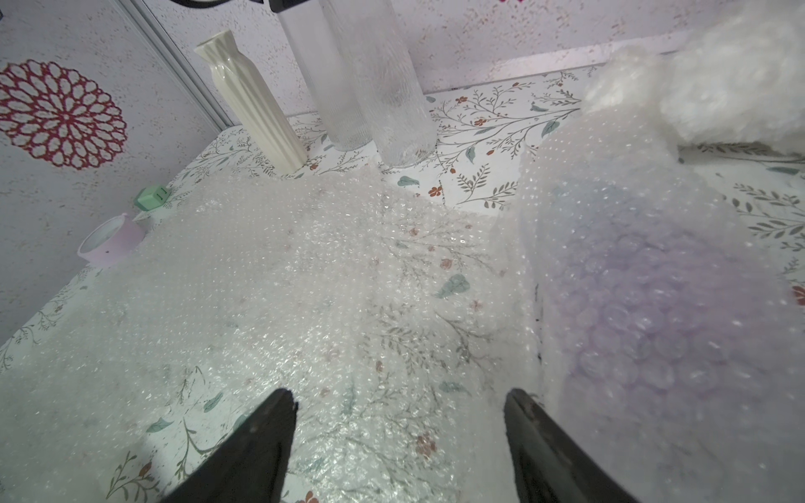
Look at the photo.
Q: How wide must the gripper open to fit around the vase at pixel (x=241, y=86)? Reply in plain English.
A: I'd put it at 5.6 centimetres.
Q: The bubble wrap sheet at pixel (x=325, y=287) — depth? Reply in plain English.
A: Its depth is about 30.1 centimetres.
